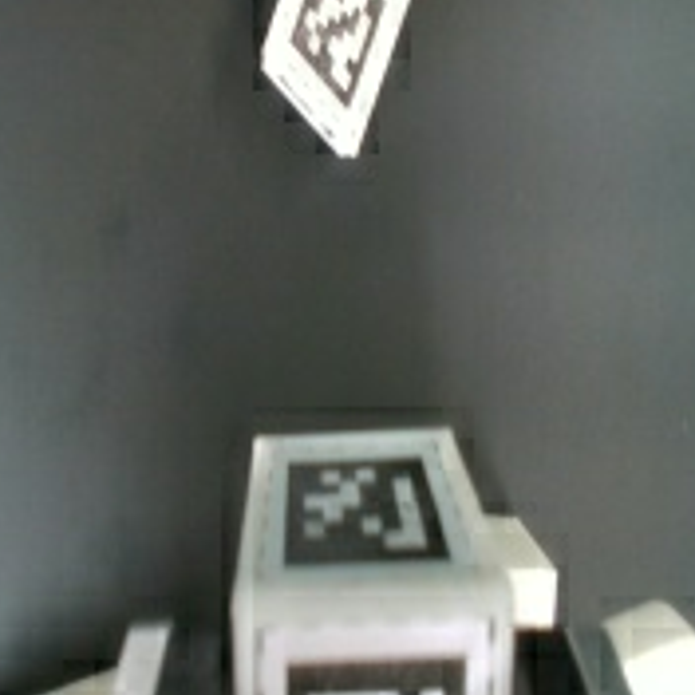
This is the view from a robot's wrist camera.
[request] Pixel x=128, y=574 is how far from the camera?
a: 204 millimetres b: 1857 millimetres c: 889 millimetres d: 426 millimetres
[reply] a
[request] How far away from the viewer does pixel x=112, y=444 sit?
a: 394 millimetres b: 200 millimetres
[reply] b
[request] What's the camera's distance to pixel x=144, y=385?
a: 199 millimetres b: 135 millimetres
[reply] a
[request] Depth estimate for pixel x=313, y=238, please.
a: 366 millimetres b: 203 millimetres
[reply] b
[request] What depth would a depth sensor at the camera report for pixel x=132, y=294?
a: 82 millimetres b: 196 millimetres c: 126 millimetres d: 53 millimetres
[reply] b
